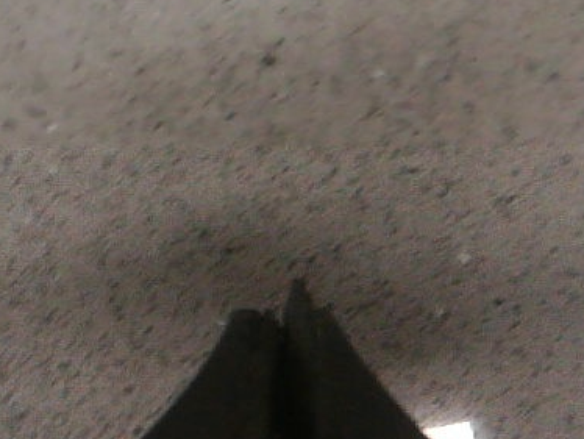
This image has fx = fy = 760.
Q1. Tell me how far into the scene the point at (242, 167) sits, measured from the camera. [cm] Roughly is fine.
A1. 26 cm

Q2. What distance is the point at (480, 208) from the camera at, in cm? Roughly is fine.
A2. 26 cm

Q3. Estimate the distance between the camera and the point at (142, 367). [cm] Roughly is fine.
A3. 25 cm

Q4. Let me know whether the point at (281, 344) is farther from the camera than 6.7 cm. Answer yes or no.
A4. Yes

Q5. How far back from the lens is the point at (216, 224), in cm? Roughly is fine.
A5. 26 cm

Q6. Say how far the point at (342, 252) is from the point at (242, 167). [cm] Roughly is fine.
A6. 4 cm

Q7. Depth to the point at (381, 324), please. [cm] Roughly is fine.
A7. 25 cm

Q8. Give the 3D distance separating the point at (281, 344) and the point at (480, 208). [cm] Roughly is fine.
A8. 16 cm

